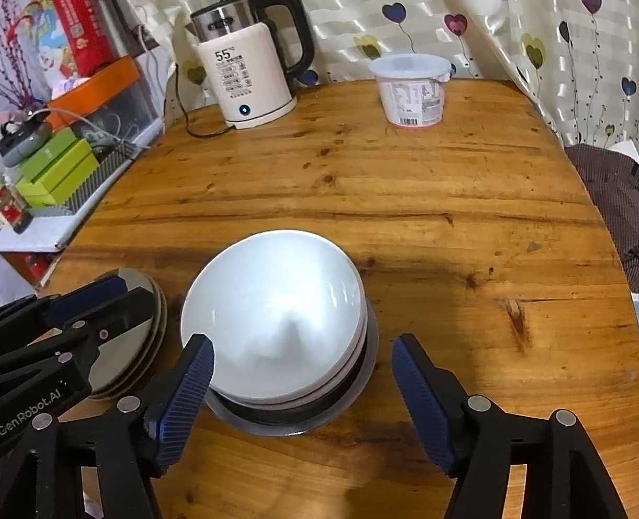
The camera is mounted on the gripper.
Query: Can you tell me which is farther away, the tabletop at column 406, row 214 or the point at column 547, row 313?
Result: tabletop at column 406, row 214
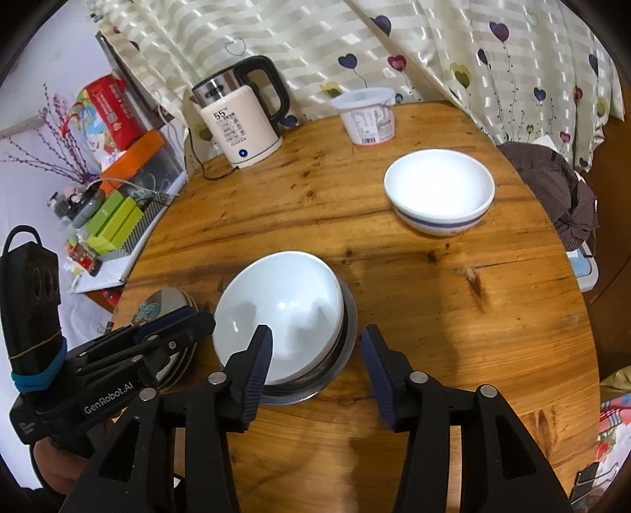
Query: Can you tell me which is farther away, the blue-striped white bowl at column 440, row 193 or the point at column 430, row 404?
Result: blue-striped white bowl at column 440, row 193
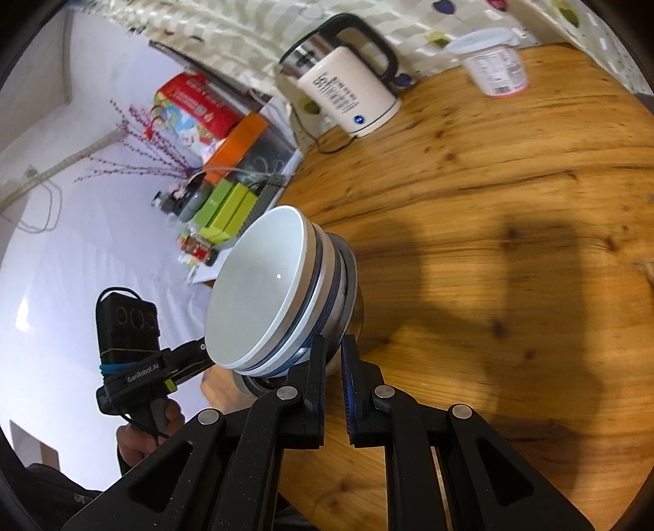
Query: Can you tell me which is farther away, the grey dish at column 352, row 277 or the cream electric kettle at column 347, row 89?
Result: cream electric kettle
